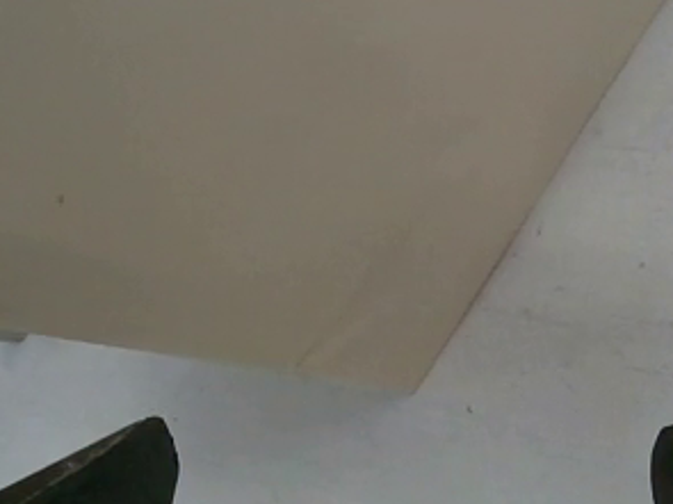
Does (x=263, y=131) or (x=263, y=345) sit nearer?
(x=263, y=131)

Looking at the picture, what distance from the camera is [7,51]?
13.9cm

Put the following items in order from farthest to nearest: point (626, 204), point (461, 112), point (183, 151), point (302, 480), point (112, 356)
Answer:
point (112, 356), point (302, 480), point (626, 204), point (461, 112), point (183, 151)

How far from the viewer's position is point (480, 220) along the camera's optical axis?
0.833 feet

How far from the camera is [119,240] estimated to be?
6.78 inches

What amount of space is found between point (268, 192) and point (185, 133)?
27 mm

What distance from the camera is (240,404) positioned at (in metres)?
0.328

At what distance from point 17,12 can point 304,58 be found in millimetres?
56

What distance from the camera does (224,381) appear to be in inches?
13.19

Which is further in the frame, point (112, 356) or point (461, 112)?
point (112, 356)

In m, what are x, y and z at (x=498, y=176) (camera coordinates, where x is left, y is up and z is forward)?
(-0.045, 0.021, 0.248)

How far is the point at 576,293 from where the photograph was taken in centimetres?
25.8

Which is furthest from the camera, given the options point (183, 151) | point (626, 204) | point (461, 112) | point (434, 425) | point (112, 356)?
point (112, 356)

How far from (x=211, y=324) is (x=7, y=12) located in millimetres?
85

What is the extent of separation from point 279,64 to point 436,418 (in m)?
0.141

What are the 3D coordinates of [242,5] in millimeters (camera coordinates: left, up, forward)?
(15, 42, 160)

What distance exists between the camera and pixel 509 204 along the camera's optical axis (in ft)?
0.855

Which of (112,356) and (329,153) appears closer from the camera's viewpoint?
(329,153)

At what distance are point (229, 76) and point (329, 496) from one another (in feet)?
0.562

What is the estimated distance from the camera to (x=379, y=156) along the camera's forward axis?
0.208 m

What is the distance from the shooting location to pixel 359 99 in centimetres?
19.3

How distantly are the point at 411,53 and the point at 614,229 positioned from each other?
94mm

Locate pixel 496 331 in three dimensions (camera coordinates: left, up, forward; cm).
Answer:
(-4.9, -2.4, 27.1)
